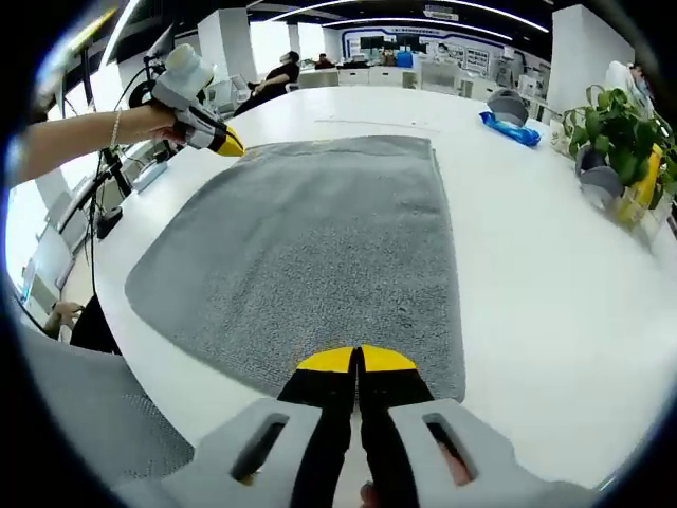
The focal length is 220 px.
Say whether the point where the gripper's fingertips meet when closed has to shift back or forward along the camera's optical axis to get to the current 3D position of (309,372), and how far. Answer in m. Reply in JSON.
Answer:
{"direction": "back", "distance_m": 0.048}

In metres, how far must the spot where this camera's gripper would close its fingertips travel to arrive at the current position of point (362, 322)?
0.02

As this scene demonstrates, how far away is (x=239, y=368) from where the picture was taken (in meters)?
0.13

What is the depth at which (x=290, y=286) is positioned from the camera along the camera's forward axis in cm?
17.2

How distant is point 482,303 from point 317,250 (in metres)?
0.15

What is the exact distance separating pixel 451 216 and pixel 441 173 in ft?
0.31

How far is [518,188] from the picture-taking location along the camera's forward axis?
0.827 feet

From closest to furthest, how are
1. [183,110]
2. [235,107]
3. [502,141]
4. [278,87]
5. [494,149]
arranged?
[183,110]
[494,149]
[502,141]
[278,87]
[235,107]

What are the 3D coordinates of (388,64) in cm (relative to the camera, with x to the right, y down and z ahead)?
(58.5, -279.2, 253.4)

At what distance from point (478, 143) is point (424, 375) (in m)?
0.43

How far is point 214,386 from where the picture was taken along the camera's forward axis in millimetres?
118

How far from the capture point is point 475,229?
20.3 cm

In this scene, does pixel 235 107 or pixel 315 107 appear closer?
pixel 315 107

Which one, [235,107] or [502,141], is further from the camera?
[235,107]

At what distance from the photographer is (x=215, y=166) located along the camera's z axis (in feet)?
1.19

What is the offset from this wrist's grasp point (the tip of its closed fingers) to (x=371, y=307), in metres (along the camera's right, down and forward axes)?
(0.004, -0.012, 0.027)

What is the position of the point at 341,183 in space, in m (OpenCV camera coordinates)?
(-0.011, -0.077, 0.264)

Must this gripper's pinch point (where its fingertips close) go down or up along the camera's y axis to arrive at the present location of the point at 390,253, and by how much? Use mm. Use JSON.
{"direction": "up", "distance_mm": 50}

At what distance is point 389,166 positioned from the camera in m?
0.29

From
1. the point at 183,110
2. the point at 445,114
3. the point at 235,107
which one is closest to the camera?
the point at 183,110

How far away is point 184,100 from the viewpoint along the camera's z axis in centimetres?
17.3

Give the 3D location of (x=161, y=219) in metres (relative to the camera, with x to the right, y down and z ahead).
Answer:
(-0.310, -0.045, 0.267)

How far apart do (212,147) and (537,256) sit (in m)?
0.43

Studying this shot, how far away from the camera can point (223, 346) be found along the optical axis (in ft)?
0.45

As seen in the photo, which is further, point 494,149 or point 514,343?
point 494,149

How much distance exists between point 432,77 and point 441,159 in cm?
248.1

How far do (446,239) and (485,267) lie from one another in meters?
0.04
